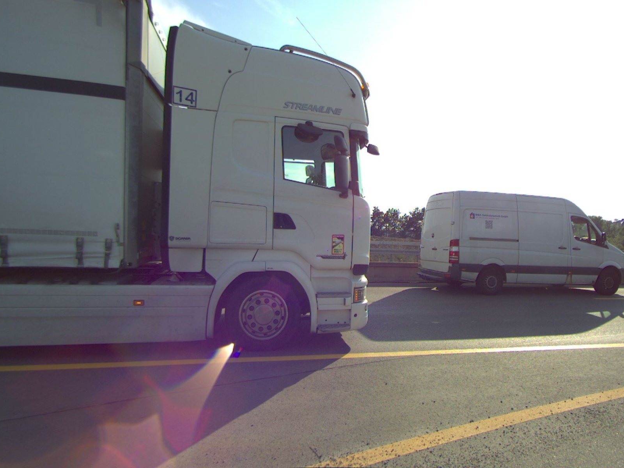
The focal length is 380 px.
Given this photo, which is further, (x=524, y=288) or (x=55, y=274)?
(x=524, y=288)

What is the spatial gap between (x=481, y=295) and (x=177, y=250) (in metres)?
7.25

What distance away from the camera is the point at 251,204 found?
4.67 metres

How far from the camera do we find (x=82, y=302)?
431 cm

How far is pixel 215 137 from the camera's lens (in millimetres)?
4578

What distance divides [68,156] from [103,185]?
0.41m

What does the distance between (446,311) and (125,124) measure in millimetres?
6100

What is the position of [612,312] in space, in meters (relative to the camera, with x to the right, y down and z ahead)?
(5.93, 1.50, 7.21)

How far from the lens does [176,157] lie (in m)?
4.50

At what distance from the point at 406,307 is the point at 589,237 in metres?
6.31

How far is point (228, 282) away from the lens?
4640 mm

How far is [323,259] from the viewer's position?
4862 mm

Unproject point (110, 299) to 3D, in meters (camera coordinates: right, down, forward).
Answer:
(-2.21, 0.70, 4.38)

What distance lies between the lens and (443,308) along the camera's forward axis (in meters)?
7.40

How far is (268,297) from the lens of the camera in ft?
15.4

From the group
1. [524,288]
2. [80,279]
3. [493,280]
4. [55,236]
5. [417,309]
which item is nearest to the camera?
[55,236]

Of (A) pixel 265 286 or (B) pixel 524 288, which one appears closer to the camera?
(A) pixel 265 286

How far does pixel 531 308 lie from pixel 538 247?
9.29 feet

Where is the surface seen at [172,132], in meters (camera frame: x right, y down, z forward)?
(-1.58, -1.10, 4.47)

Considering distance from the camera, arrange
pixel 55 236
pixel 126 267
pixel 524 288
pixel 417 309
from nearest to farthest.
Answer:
pixel 55 236, pixel 126 267, pixel 417 309, pixel 524 288

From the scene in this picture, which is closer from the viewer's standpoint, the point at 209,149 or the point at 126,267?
the point at 209,149

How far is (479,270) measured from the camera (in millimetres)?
9463

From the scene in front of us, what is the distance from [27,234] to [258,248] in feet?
7.85
